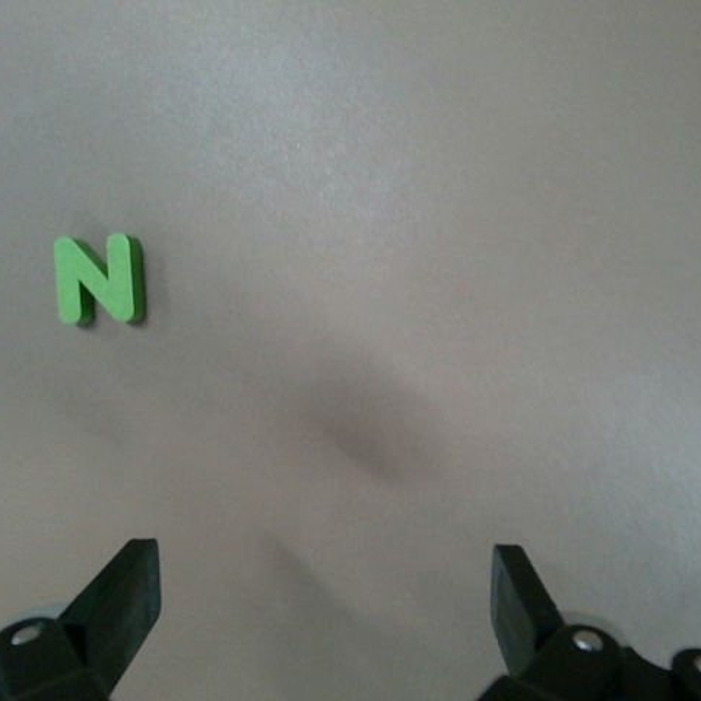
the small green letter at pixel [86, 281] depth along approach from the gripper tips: 4.7 centimetres
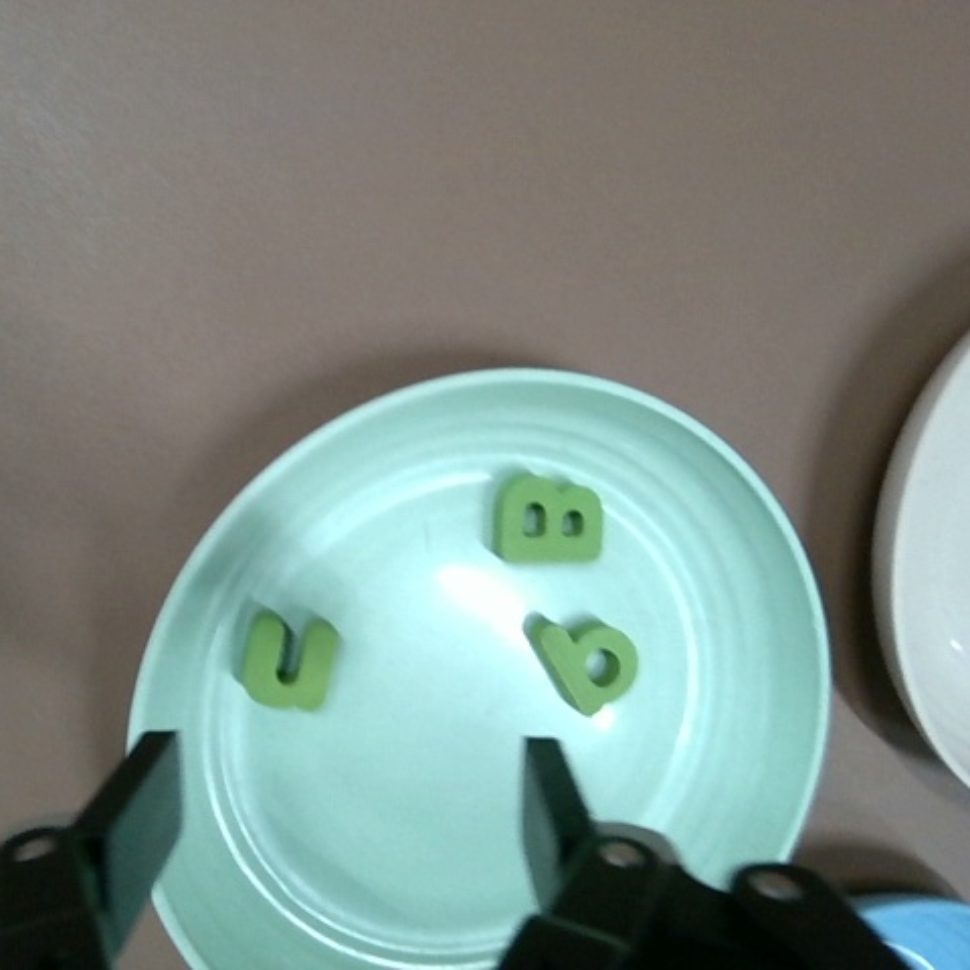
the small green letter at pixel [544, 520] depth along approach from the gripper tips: 6.1 centimetres
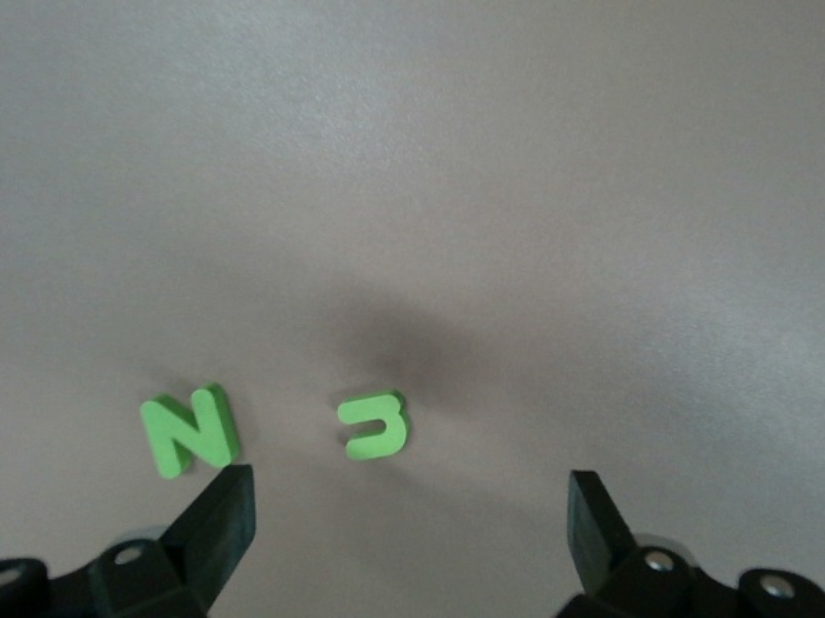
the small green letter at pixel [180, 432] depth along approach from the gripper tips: 3.9 centimetres
